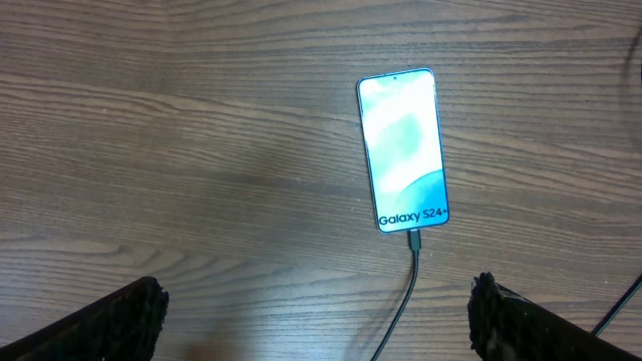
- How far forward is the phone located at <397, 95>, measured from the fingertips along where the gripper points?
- 10.0 in
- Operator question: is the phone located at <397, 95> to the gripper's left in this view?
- No
